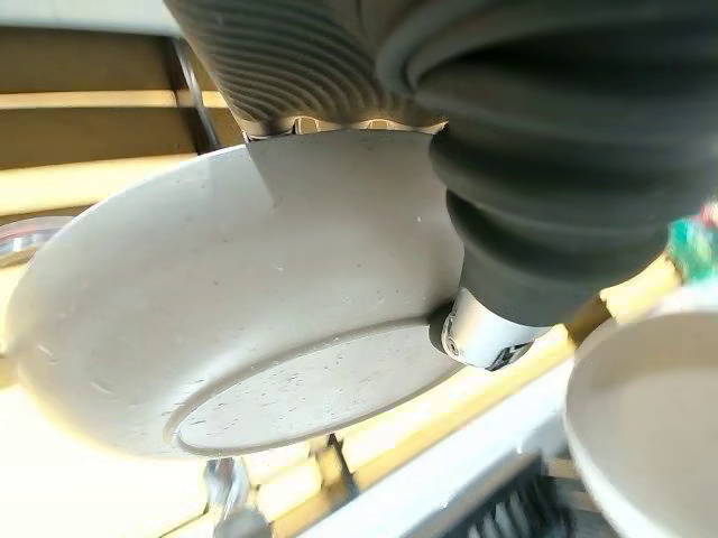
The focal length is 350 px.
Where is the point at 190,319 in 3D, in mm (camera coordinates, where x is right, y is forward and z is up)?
(-45, 90, -8)

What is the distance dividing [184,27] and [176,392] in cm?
8.9

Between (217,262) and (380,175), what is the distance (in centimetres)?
4.6

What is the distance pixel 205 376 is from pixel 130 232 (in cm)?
4.3

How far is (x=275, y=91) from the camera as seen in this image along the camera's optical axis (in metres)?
0.081

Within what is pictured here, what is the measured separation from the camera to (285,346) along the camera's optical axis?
10.0cm

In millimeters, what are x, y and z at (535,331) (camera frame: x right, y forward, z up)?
(45, 94, -11)

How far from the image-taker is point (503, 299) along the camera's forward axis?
0.282 ft

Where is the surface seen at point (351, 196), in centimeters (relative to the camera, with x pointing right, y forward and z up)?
(-0.4, 8.9, 2.3)

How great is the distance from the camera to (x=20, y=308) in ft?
0.290

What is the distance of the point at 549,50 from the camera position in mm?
45

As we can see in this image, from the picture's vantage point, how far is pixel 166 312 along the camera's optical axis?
88 mm

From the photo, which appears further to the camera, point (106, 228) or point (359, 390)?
point (359, 390)

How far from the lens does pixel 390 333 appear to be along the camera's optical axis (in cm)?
11.3

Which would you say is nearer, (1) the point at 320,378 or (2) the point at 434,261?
(2) the point at 434,261

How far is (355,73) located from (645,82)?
0.052 meters

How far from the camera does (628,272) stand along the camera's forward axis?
0.070 metres

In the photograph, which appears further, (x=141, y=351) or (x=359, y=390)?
(x=359, y=390)

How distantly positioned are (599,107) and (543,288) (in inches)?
1.55

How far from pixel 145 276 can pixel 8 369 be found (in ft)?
0.173

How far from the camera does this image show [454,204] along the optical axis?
0.253 ft
